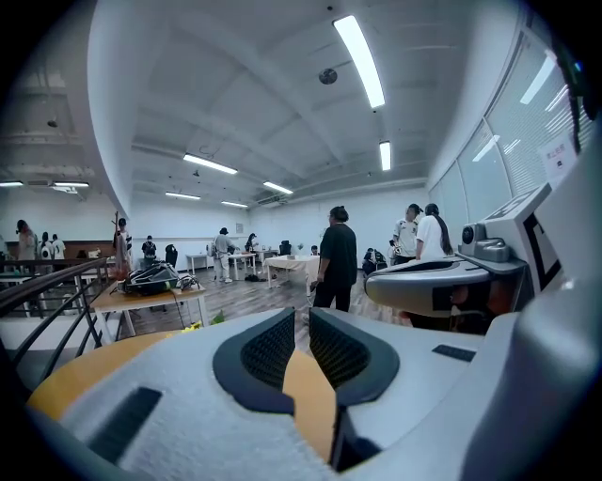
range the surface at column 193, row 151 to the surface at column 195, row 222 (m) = 3.0
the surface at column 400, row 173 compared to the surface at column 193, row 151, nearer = surface at column 193, row 151
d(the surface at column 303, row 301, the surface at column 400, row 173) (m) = 4.5
